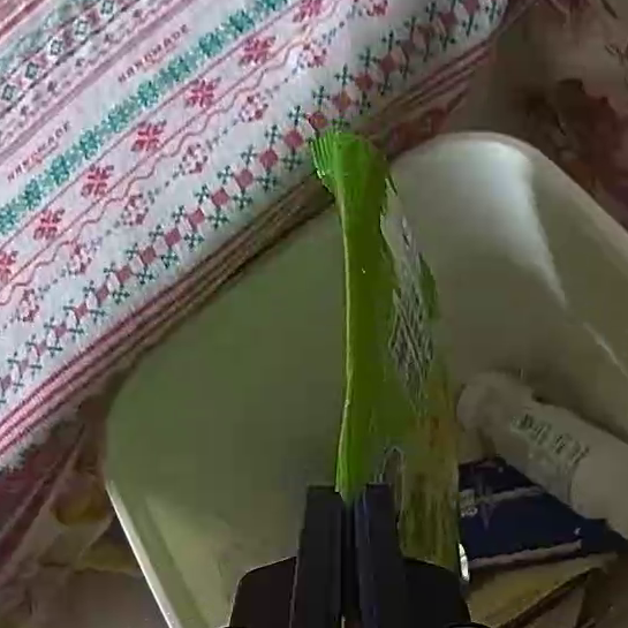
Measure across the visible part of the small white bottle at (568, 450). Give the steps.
True span ≈ 4.6 cm
Edges: (544, 487), (589, 420)
Apparent span = √((589 - 544)² + (487 - 420)²) = 81 px
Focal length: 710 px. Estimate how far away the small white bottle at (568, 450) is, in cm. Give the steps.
Distance from the camera = focal length × true span / apparent span = 710 × 4.6 / 81 = 40.3 cm
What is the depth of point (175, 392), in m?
0.289
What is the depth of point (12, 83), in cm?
33.9
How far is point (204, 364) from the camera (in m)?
0.293
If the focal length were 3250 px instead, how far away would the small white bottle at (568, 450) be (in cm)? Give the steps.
Distance from the camera = focal length × true span / apparent span = 3250 × 4.6 / 81 = 184.6 cm
